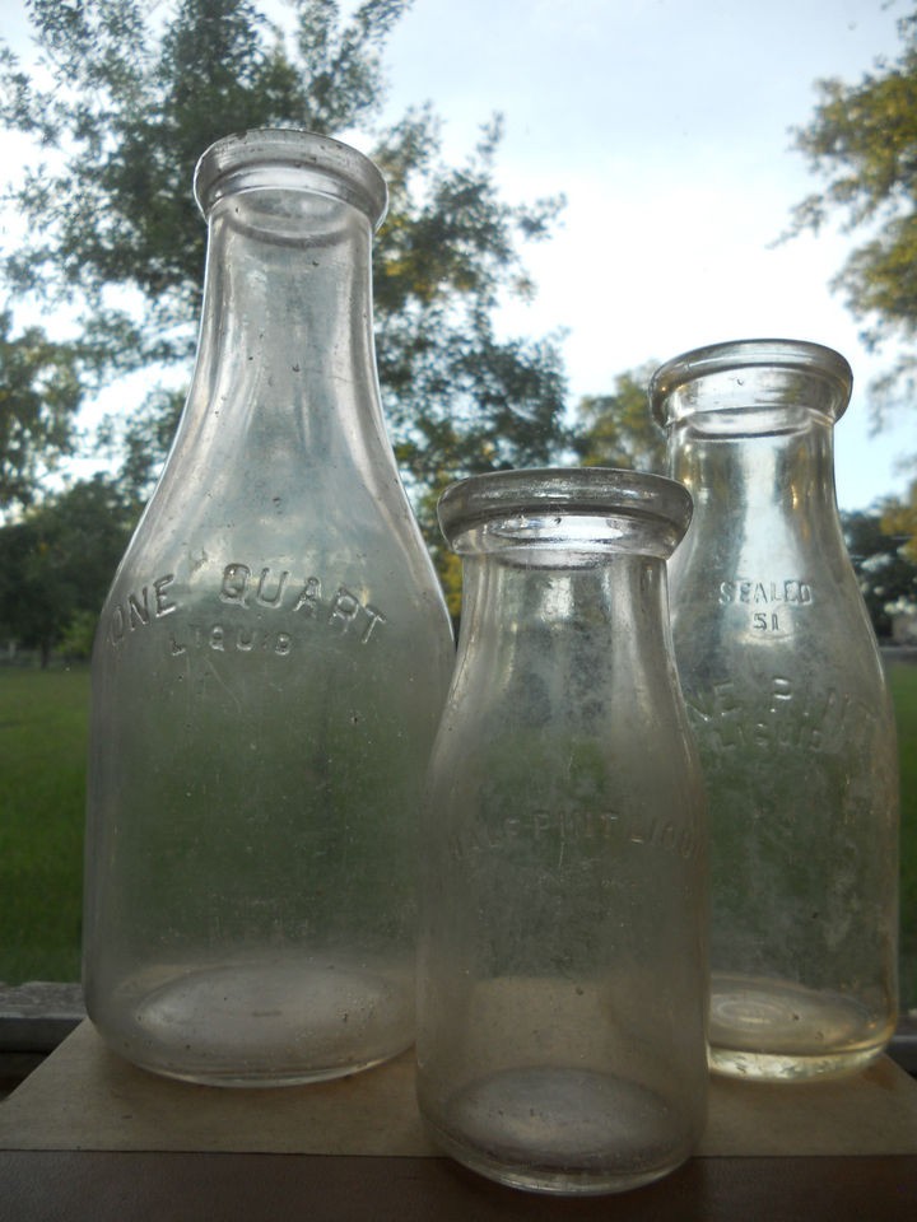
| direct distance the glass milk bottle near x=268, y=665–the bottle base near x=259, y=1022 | 90 mm |
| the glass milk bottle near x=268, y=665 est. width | 90 mm |
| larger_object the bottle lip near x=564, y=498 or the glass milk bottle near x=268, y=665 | the glass milk bottle |
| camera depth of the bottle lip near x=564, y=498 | 335 mm |
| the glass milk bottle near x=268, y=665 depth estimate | 390 mm |
